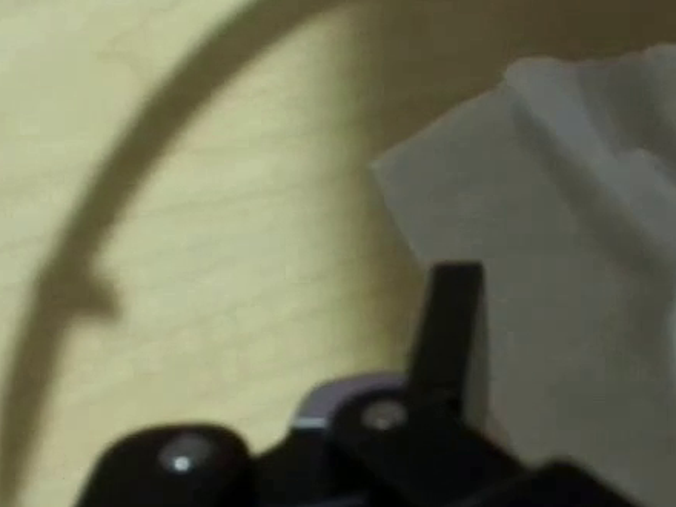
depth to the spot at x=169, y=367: 8.9 in.
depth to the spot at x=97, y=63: 9.6 in.
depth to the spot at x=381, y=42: 8.6 in.
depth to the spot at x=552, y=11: 8.1 in.
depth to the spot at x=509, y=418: 7.8 in.
